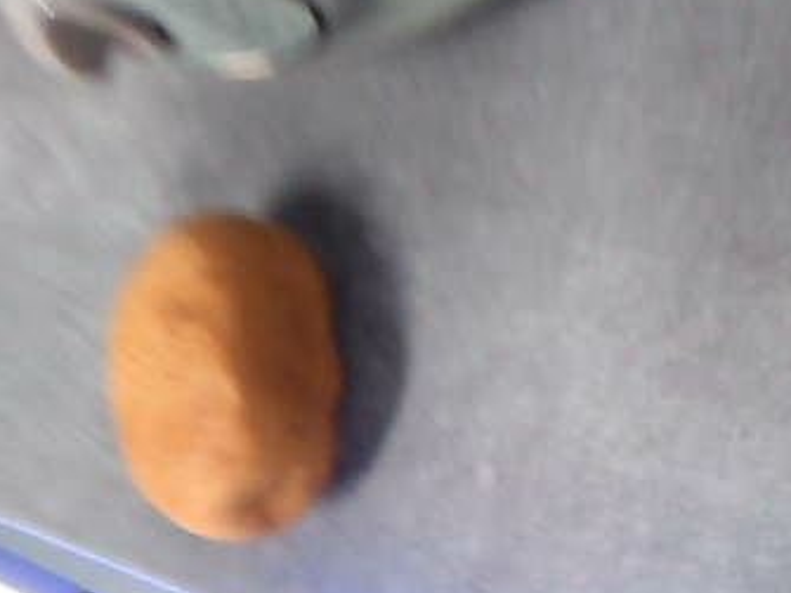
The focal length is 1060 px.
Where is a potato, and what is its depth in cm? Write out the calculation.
Position in the image: (225, 374)
Endpoints: (225, 213), (225, 539)
Span in the image = 539 - 213 = 326 px
Actual span ≈ 9.2 cm
Depth = focal length * actual span / span in the image = 1060 * 9.2 / 326 = 29.9 cm
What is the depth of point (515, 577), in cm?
29.6
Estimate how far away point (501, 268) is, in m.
0.294
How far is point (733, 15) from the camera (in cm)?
26.1
